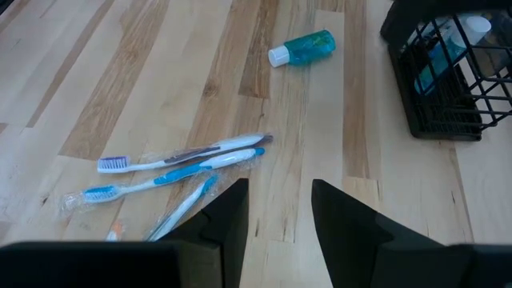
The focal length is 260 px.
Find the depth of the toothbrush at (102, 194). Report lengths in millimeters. The depth is 249 millimeters.
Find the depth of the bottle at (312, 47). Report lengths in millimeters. The depth is 340 millimeters.
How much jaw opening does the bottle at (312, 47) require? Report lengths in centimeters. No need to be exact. Somewhere near 3 centimeters.
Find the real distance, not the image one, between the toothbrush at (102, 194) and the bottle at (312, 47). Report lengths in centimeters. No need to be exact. 30 centimeters or so.
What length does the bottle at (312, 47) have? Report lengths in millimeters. I'd say 92 millimeters.
